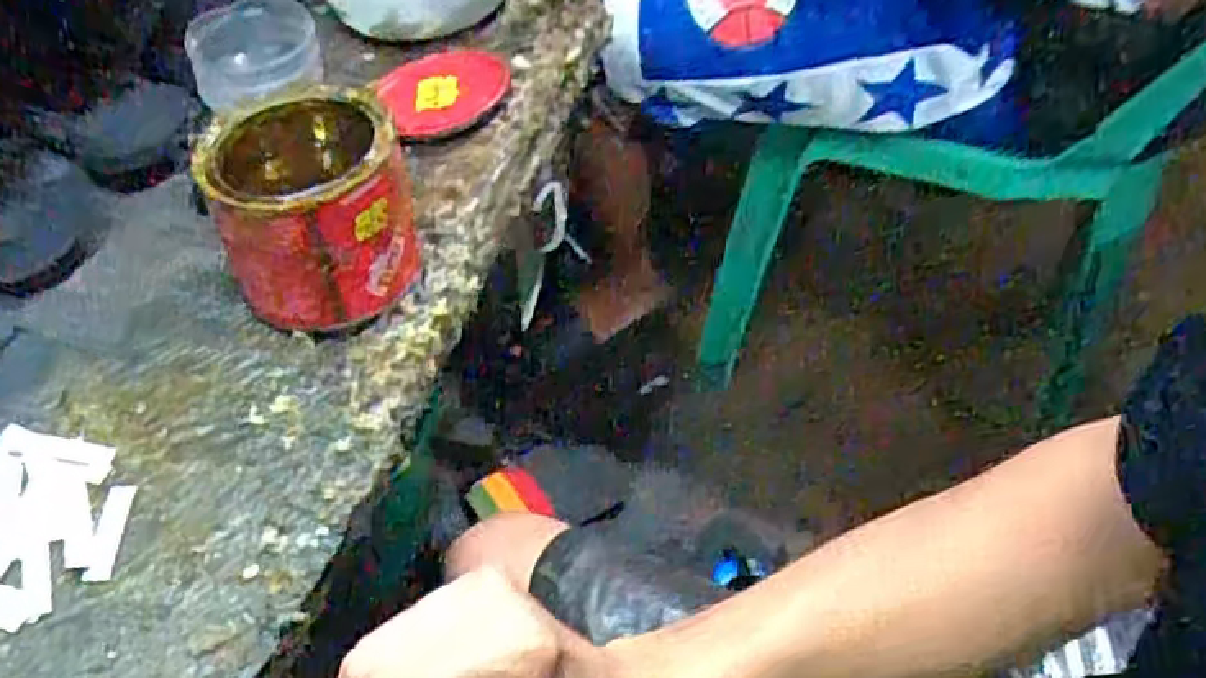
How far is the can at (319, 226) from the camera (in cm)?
53.9
